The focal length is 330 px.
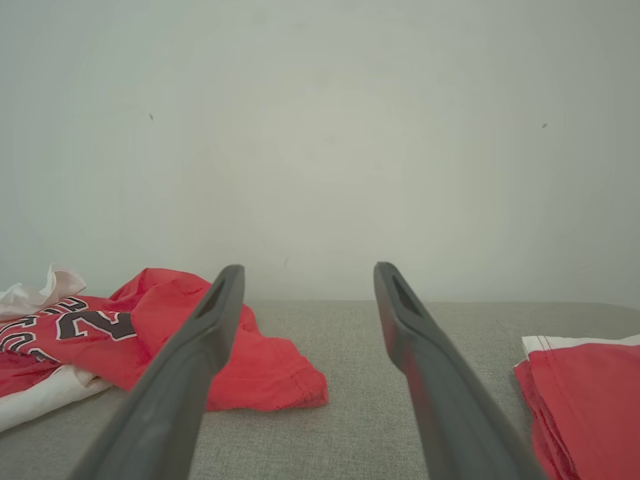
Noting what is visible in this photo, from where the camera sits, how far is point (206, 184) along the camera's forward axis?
53.9 centimetres

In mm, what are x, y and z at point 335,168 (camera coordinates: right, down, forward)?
(24, -111, 511)

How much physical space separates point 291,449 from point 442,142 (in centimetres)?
44.4

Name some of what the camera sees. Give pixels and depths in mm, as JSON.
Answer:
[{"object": "garment", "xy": [95, 339], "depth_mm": 281}]

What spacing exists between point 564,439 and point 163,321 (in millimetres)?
319

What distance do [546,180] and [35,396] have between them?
645 mm

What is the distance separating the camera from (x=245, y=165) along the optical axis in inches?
20.66

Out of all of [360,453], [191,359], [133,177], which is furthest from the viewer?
[133,177]

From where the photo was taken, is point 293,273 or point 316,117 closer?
point 316,117

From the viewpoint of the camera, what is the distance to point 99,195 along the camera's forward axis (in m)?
0.56

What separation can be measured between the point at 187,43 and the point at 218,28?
5.2 cm

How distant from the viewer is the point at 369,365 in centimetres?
28.3

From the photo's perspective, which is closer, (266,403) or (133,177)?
(266,403)

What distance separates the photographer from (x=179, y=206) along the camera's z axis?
554 mm

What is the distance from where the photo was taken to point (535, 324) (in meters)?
0.34

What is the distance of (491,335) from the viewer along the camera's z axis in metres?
0.32

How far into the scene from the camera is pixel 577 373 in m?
0.21

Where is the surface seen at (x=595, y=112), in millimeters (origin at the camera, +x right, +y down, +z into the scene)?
(387, -180, 454)
